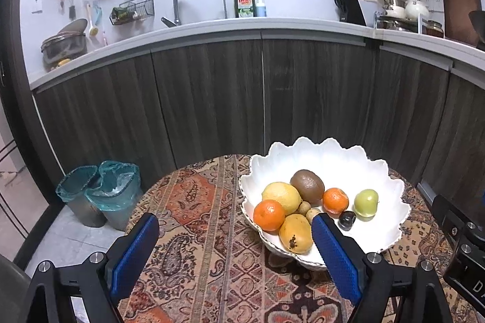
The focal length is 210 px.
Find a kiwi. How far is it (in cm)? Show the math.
Location: (307, 186)
Endpoints: (296, 171), (320, 199)
Span in the image = sqrt((320 - 296)^2 + (199 - 171)^2) = 37 px
Actual span: about 6.2 cm
Distance = focal length * actual span / span in the image = 210 * 6.2 / 37 = 35.2 cm
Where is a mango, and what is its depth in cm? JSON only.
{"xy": [296, 233], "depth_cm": 25.7}
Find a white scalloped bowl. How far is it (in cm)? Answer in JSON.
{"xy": [326, 148], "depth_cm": 40.9}
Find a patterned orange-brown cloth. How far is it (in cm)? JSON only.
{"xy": [203, 233], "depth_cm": 32.5}
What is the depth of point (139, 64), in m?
0.688
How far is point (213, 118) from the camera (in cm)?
80.6
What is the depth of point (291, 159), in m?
0.416
